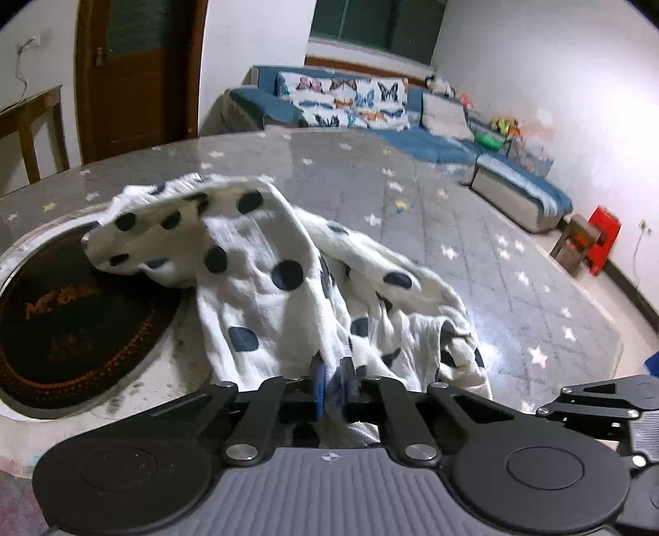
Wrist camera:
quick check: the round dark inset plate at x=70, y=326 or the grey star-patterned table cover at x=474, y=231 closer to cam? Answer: the round dark inset plate
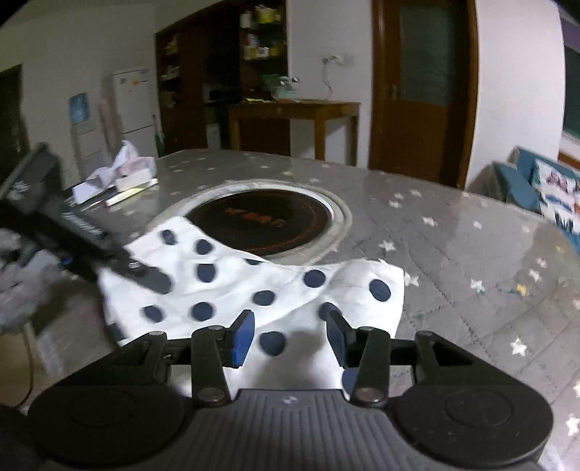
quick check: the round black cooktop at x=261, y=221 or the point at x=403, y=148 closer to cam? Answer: the round black cooktop at x=261, y=221
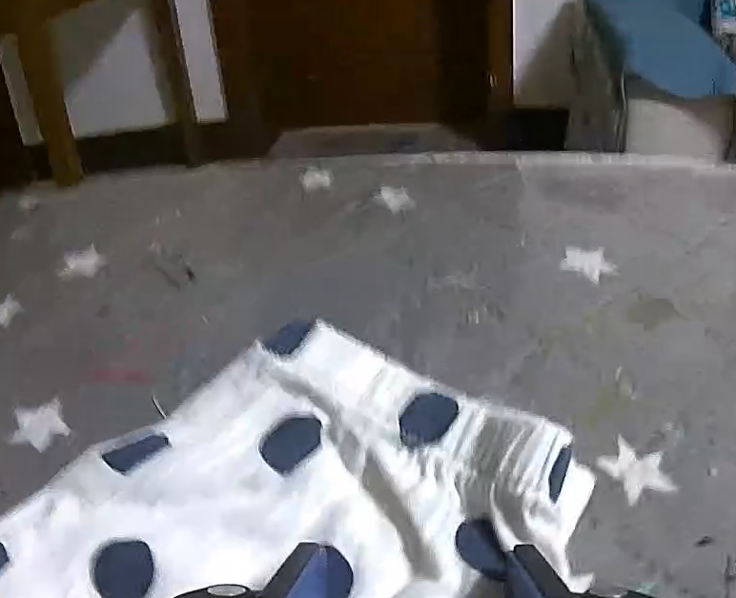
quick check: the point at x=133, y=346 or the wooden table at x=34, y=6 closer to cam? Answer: the point at x=133, y=346
